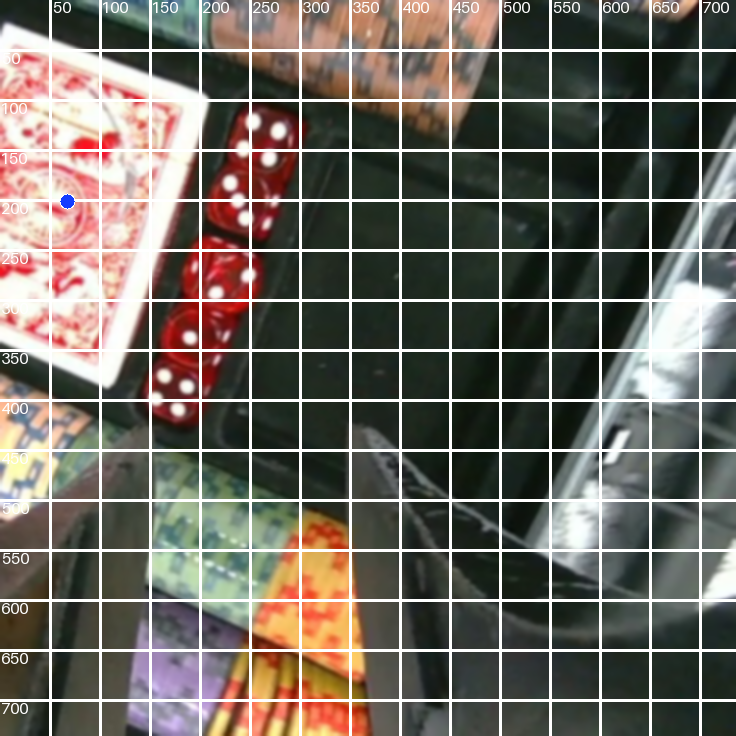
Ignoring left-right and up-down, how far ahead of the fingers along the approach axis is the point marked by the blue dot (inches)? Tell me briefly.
3.7 inches in the pointing direction.
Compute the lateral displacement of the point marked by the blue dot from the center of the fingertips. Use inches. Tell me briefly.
Estimate: 2.1 inches left.
